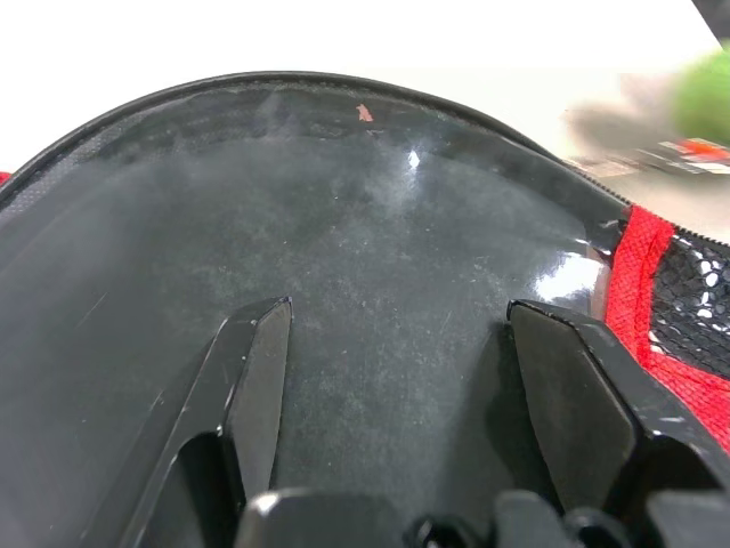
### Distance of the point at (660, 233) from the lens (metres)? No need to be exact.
0.12 metres

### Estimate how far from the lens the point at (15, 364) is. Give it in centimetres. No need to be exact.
10 centimetres

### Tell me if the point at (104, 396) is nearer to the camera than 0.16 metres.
yes

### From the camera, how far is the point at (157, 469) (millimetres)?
55 millimetres

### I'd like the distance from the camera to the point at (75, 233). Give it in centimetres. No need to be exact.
12 centimetres

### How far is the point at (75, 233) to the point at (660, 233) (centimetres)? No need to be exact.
16 centimetres

